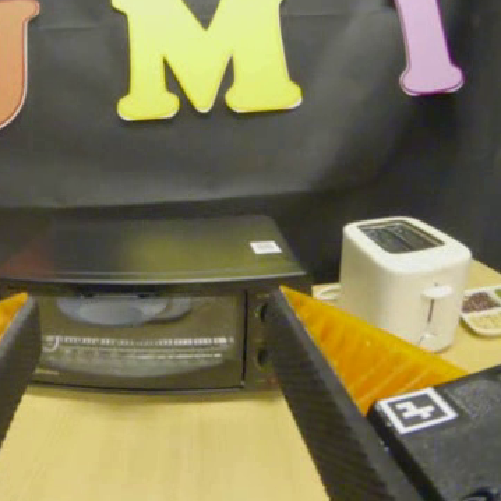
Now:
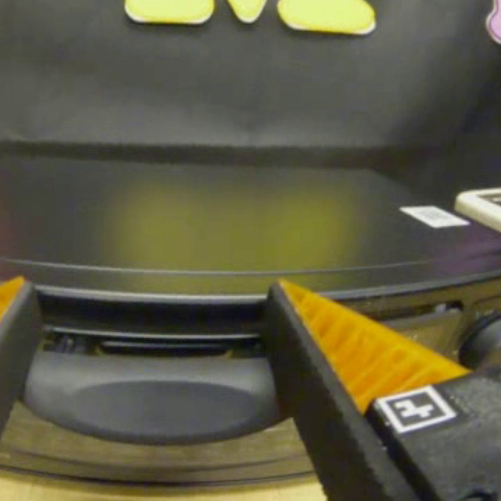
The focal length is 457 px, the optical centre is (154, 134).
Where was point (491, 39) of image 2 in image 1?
[405, 93]
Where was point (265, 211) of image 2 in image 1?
[177, 247]
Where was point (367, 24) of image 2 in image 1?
[295, 100]
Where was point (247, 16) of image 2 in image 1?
[203, 108]
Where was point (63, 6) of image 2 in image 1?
[76, 112]
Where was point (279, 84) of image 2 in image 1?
[230, 153]
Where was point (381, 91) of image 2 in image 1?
[308, 149]
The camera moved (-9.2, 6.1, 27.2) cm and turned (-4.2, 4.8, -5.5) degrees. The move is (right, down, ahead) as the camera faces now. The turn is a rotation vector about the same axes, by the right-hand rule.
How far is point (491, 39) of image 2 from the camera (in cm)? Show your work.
In image 1: (405, 93)
Lens distortion: too large to triangulate
Depth ≈ 56.0 cm
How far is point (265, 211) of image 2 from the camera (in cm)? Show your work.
In image 1: (177, 247)
Lens distortion: too large to triangulate
Depth ≈ 24.7 cm
